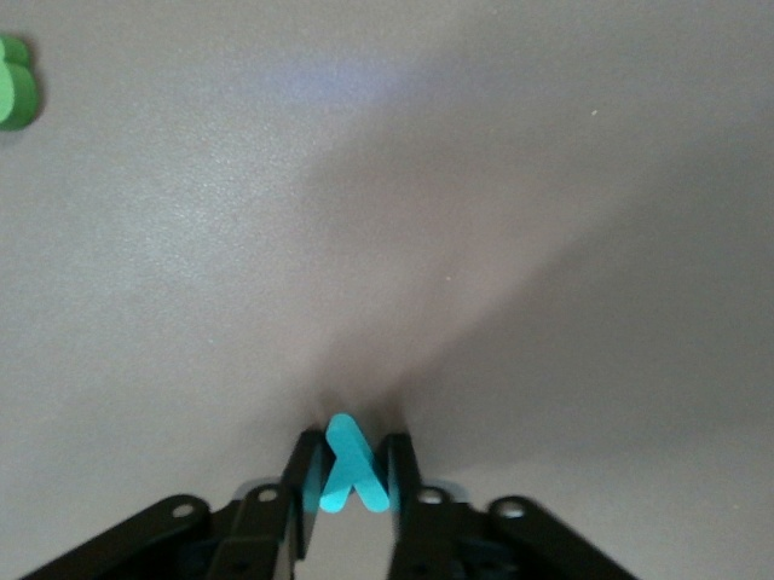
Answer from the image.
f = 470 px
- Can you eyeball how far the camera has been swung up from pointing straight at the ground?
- 15°.
